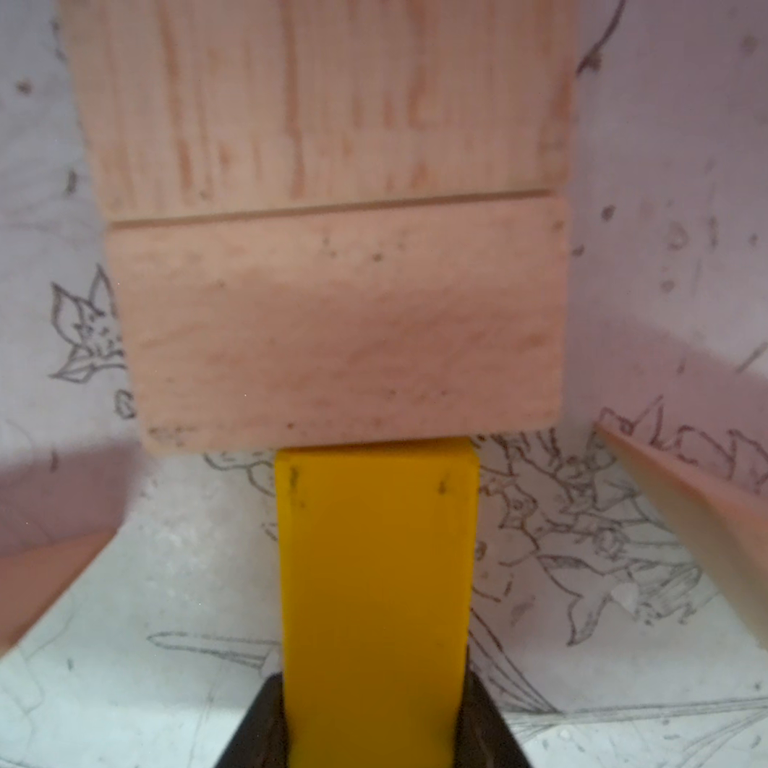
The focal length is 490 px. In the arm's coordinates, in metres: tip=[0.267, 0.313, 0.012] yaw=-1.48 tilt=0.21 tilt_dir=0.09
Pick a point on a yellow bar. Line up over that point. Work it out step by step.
Yellow bar: at (376, 508)
Spot straight below the gripper: (375, 703)
Error right in the image ~ 0.000 m
Error up in the image ~ 0.044 m
Image right, in the arm's axes = (cos(yaw), sin(yaw)) = (cos(-1.48), sin(-1.48)) = (0.091, -0.996)
Image up, in the arm's axes = (-sin(yaw), cos(yaw)) = (0.996, 0.091)
Move = error right * image right + error up * image up = 0.000 * (0.091, -0.996) + 0.044 * (0.996, 0.091) = (0.044, 0.004) m
Target = tip + move = (0.267, 0.313) + (0.044, 0.004) = (0.311, 0.317) m
Length of the move = sqrt(0.044**2 + 0.004**2) = 0.044 m
Lined up already (within 0.02 m)? 0.044 >= 0.02, so no
